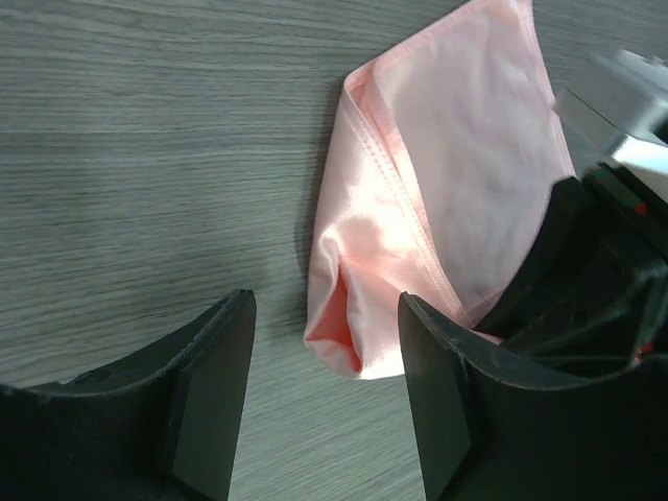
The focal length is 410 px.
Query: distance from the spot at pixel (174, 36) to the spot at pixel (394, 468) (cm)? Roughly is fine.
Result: 25
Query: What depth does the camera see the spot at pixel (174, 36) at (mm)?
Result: 163
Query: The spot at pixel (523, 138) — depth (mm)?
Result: 282
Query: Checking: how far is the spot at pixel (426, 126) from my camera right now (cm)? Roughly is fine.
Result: 24
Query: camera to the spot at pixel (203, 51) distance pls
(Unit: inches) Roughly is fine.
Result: 7
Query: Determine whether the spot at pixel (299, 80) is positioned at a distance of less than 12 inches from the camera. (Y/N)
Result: Y
